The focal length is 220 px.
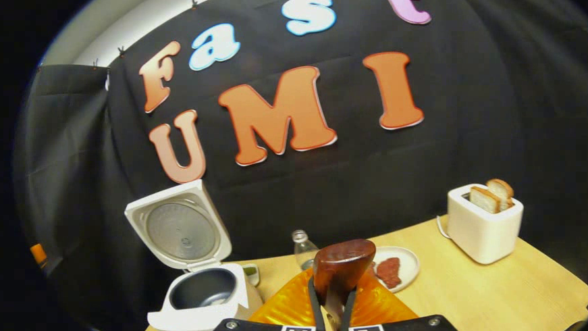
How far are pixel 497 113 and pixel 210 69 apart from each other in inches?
46.12

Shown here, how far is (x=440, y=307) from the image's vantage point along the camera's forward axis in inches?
10.45

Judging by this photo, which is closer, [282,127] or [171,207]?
[171,207]

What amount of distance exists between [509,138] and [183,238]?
1226 millimetres

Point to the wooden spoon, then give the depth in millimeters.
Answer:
[341, 267], 93 millimeters

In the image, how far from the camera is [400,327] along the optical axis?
5.3cm

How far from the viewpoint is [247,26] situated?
68.5 centimetres

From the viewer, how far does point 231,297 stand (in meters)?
0.34

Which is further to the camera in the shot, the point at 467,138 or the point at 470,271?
the point at 467,138

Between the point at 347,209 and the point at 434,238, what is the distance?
0.33 meters

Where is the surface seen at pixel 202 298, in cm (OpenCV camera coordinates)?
(-26.0, 38.1, 42.8)

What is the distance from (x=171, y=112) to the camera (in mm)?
803

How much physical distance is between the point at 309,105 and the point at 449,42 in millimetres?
653

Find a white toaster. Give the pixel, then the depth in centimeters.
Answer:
(485, 227), 29.9 centimeters

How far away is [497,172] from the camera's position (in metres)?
0.60

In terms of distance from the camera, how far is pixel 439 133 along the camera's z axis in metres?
0.64

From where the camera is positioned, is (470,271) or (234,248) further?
(234,248)

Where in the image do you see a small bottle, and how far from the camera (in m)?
(302, 245), 0.444 m

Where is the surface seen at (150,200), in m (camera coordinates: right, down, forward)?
(-0.339, 0.088, 0.419)

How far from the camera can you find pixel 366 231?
0.75 meters
